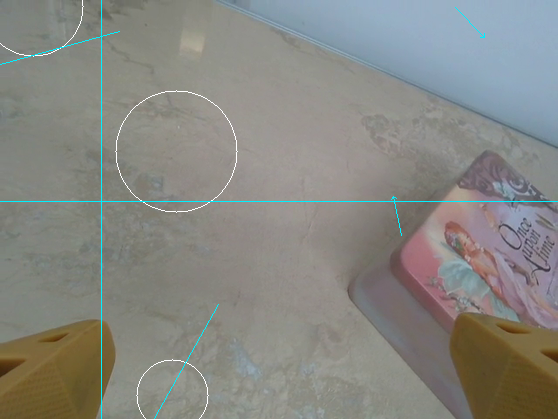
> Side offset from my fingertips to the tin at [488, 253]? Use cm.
right 18.8
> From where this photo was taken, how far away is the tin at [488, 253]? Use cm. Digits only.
30.0
